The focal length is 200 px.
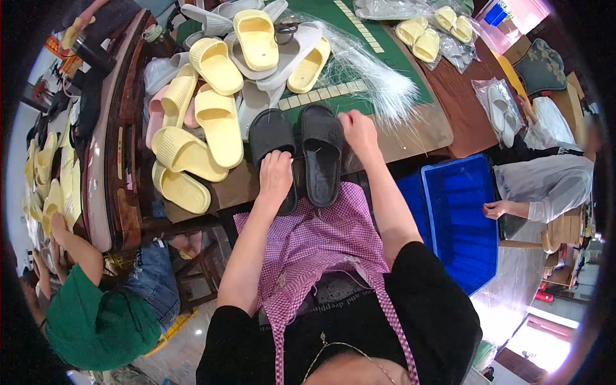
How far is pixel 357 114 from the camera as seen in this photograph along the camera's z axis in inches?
15.63

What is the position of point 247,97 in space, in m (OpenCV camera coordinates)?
(-0.175, -0.276, 0.508)

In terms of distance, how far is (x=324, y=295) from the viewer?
277 mm

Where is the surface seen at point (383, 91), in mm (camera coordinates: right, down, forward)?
(228, -301, 506)

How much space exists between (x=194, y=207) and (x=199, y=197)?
0.107 ft

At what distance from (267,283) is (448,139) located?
2.293 ft

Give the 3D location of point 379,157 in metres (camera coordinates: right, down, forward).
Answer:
(0.151, -0.072, 0.390)

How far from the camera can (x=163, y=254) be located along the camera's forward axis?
21.33 inches

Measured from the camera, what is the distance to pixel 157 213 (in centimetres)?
47.9

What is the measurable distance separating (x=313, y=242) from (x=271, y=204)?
17.5cm

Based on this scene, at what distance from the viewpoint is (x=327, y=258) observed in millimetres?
439

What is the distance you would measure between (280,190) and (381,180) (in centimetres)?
21.3

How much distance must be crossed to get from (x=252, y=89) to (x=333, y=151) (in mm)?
309

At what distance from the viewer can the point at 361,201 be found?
529 mm

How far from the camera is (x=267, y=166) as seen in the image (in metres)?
0.424

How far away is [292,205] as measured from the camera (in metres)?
0.495

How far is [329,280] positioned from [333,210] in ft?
0.805

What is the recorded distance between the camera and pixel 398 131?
0.514 meters
